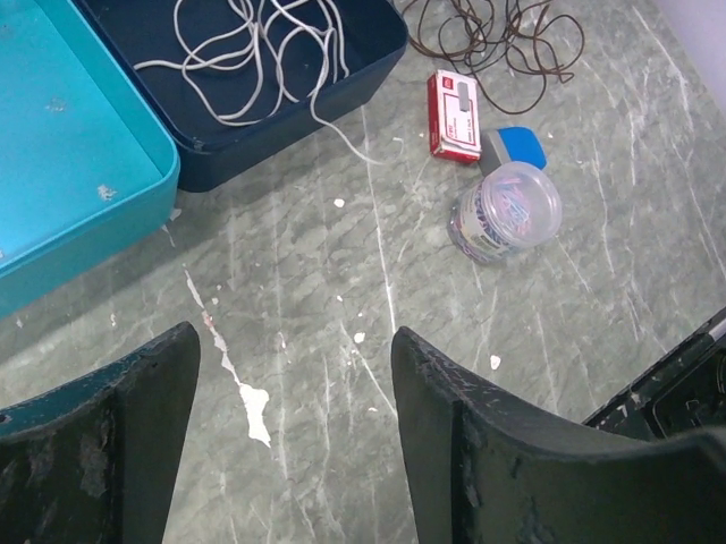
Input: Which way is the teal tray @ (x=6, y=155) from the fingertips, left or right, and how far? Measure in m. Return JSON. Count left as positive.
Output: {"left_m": 0.173}
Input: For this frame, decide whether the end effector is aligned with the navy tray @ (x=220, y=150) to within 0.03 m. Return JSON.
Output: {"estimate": false}
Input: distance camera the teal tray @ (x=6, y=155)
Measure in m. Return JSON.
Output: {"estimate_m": 0.280}
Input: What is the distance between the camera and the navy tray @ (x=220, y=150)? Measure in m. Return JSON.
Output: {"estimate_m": 0.269}
